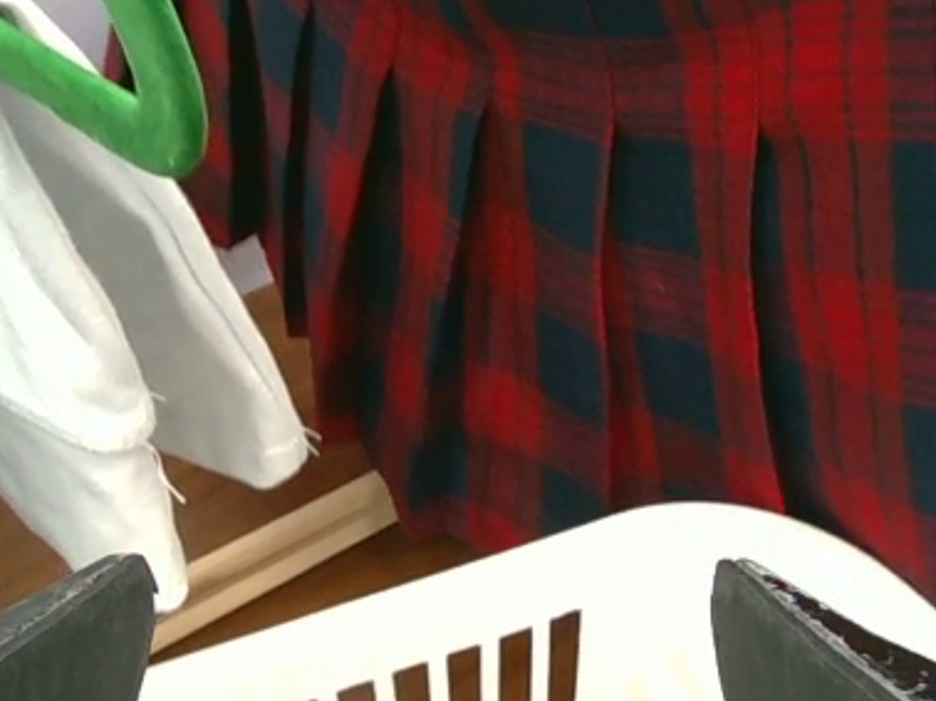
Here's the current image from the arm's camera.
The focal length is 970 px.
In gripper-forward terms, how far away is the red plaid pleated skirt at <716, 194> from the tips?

Close to 208 mm.

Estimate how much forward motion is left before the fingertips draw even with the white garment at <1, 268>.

106 mm or so.

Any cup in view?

no

